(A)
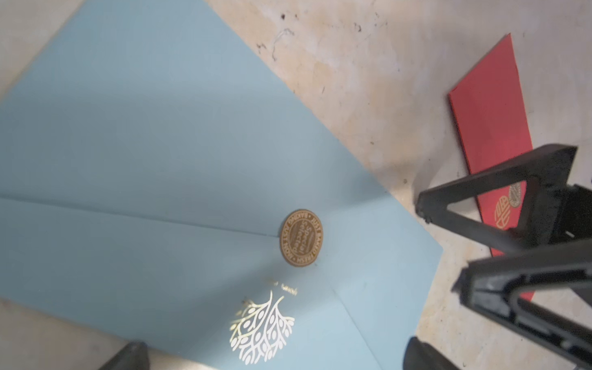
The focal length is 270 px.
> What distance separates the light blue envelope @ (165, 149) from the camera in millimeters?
92 millimeters
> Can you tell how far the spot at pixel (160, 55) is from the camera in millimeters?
91 millimeters
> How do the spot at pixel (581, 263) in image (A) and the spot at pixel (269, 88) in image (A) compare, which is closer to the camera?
The spot at pixel (581, 263) in image (A)
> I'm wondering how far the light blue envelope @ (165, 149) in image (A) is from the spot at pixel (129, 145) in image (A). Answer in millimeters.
11 millimeters
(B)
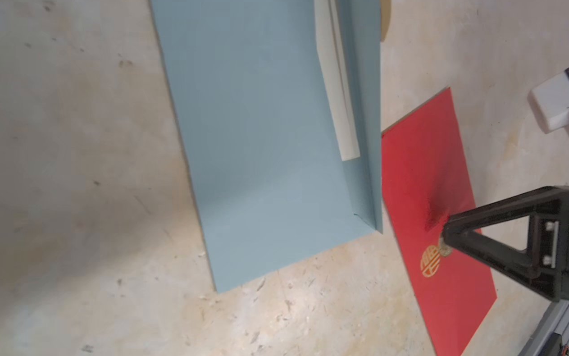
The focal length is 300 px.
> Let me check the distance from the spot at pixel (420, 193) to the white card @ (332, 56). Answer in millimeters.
119 millimeters
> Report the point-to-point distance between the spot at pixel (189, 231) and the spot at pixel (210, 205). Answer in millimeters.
14 millimeters
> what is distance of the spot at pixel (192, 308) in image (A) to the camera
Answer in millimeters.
97 millimeters
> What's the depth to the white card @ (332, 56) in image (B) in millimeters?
183 millimeters
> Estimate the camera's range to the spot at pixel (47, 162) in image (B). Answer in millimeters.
122 millimeters
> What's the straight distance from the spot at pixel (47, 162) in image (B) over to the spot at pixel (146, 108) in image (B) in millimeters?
38 millimeters
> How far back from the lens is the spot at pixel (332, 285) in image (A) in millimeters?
137 millimeters
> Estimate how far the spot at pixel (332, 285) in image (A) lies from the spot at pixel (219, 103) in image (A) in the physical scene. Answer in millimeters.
95 millimeters
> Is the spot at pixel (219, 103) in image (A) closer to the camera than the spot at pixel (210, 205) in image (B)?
Yes
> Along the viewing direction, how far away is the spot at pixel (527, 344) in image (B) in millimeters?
342 millimeters
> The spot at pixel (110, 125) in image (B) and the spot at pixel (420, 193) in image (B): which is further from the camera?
The spot at pixel (420, 193) in image (B)
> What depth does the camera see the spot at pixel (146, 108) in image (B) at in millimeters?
137 millimeters
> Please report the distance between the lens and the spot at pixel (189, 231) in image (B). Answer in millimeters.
145 millimeters
